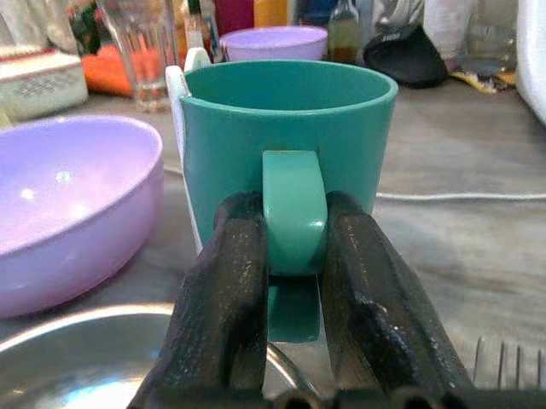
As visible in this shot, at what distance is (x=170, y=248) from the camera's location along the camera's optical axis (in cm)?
21.3

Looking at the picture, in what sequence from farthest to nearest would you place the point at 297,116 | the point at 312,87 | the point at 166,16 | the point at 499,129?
1. the point at 166,16
2. the point at 499,129
3. the point at 312,87
4. the point at 297,116

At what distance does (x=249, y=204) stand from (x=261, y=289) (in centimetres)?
2.9

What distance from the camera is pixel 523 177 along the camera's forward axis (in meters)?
0.25

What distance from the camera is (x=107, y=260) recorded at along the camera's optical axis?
0.521 feet

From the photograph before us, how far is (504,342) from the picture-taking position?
0.15 meters

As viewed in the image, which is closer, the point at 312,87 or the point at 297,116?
the point at 297,116

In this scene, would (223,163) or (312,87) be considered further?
(312,87)

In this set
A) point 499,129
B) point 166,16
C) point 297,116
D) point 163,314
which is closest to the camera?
point 297,116

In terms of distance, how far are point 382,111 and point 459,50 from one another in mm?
441

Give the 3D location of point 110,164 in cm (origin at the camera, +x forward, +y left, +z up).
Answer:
(22.6, 10.6, 2.3)

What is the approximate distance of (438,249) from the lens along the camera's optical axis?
0.648 ft

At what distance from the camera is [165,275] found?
19.4cm

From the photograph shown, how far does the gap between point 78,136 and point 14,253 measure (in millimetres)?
130

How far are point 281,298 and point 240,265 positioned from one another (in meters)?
0.03

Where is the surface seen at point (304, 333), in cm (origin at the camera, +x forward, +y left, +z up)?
(9.5, -0.8, -3.6)

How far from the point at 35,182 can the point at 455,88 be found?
1.474 ft

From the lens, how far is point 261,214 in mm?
81

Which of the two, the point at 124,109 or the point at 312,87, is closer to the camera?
the point at 312,87

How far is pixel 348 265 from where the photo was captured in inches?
2.52

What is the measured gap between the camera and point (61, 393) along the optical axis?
12.9 centimetres

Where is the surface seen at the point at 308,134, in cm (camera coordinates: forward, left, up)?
(9.6, -1.0, 1.8)

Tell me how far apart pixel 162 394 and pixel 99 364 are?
10.2 centimetres
